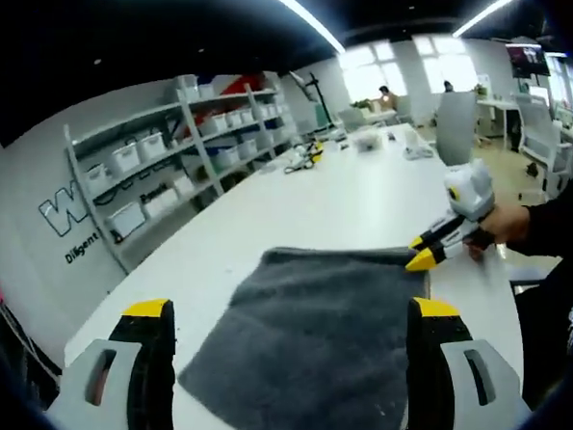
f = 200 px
> What depth would a depth sensor at the camera report for the point at (x=260, y=85)?
around 14.4 feet
> whats closer to the camera the point at (x=281, y=263) or the point at (x=172, y=166)
the point at (x=281, y=263)
> camera distance: the point at (x=197, y=111) less than the point at (x=442, y=208)? Return a boolean.
false
> Need depth of the point at (x=286, y=37) from the camera.
around 9.5 feet
> what's the real distance the point at (x=172, y=166) to the point at (x=260, y=85)
around 10.7 feet
> Distance of the point at (x=280, y=279) from the lens?
around 1.2 feet
> Determine the distance from the point at (x=280, y=279) to the point at (x=442, y=208).
around 1.3 feet
> Determine the distance from the point at (x=286, y=37) to the point at (x=197, y=111).
around 7.7 feet
